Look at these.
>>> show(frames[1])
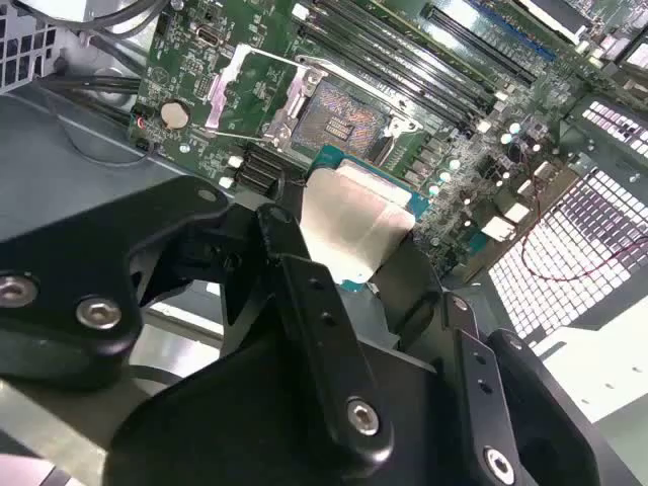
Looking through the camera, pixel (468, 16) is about 10.2 inches away.
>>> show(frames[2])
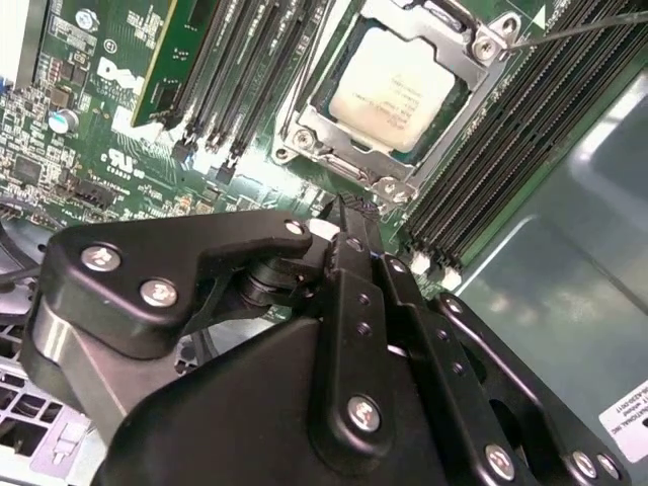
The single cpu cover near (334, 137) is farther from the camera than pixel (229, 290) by 2.8 inches.
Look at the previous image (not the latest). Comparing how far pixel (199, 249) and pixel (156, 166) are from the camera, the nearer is pixel (199, 249).
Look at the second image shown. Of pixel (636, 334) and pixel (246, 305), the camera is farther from pixel (636, 334).
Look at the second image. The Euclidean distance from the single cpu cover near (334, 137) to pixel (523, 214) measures 4.1 inches.
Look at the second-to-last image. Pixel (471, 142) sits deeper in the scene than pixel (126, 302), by 9.7 inches.
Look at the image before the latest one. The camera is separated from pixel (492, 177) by 12.6 inches.
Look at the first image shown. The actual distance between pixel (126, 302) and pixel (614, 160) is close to 12.2 inches.
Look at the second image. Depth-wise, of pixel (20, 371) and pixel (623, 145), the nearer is pixel (623, 145).
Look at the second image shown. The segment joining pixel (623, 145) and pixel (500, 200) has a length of 2.1 inches.
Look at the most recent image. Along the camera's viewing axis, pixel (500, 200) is 7.9 inches out.
